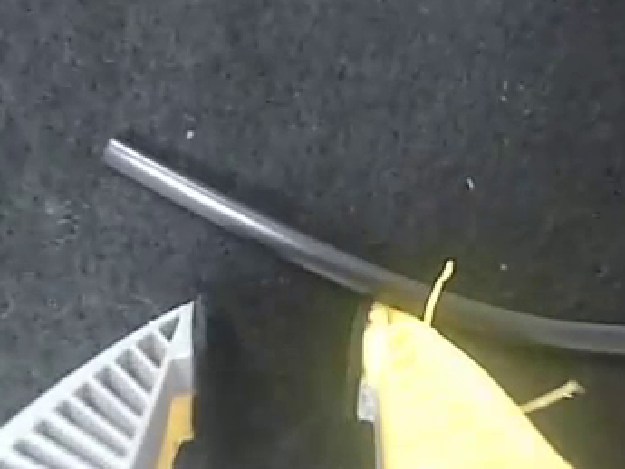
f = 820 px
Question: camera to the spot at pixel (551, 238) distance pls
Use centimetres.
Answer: 12.0

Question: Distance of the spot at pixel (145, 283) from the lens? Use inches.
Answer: 4.7

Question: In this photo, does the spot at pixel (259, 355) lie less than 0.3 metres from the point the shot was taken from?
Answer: Yes.

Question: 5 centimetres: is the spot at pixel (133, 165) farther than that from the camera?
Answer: Yes.

